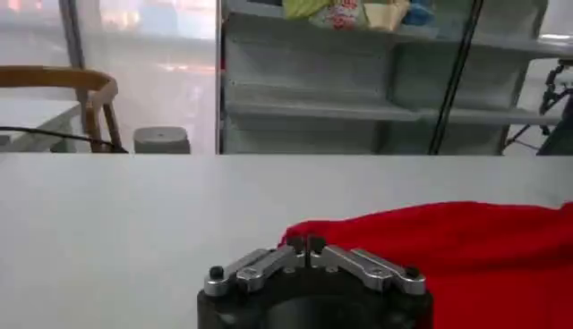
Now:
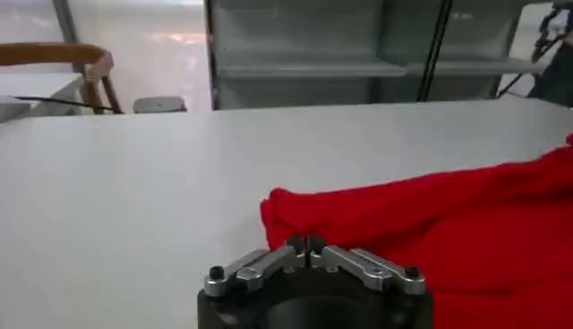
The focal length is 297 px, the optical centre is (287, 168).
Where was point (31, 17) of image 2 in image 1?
[41, 41]
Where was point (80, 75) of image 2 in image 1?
[77, 104]
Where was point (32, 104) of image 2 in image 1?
[14, 135]
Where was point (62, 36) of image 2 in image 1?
[69, 61]
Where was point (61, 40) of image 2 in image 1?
[68, 65]
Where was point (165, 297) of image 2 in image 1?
out of view
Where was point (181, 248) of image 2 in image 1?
out of view
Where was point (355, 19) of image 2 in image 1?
[366, 62]
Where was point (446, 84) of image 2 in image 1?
[458, 131]
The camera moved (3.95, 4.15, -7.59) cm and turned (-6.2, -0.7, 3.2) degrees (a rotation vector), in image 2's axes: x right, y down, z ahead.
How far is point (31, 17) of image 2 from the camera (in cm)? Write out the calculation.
In image 1: (41, 41)
Lens distortion: small
With the camera's turn undone = (41, 41) rotated by (6.2, 0.7, -3.2) degrees = (27, 17)
Parallax in x = 27 - 31 = -4 px, too small to triangulate
Estimated depth ≈ 146.1 cm
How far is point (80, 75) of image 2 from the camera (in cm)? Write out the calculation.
In image 1: (77, 104)
Lens distortion: small
With the camera's turn undone = (77, 104) rotated by (6.2, 0.7, -3.2) degrees = (73, 82)
Parallax in x = 73 - 80 = -7 px, too small to triangulate
Estimated depth ≈ 77.3 cm
